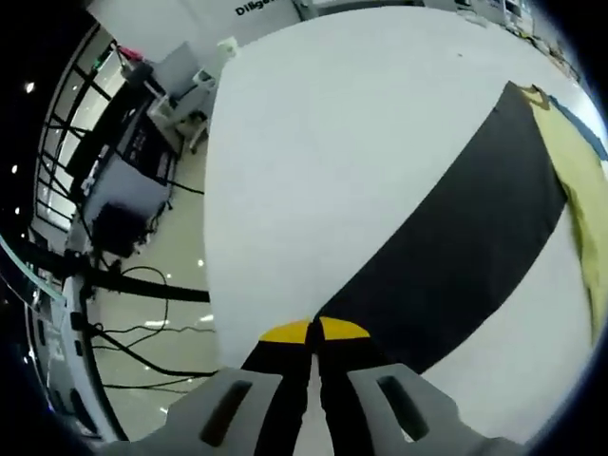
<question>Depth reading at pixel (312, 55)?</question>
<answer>293 mm</answer>
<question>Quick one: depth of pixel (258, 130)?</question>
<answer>243 mm</answer>
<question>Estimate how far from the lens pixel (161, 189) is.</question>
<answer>1498 mm</answer>
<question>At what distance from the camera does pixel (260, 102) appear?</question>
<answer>272 mm</answer>
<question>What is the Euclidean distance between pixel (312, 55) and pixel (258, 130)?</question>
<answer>231 mm</answer>
